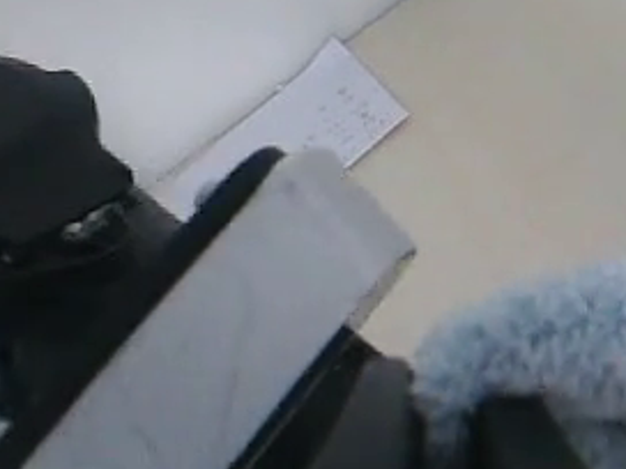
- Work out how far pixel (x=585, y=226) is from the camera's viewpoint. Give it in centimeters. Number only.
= 59.7
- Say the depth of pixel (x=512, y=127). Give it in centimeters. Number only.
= 68.5
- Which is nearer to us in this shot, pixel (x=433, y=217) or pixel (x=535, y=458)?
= pixel (x=535, y=458)
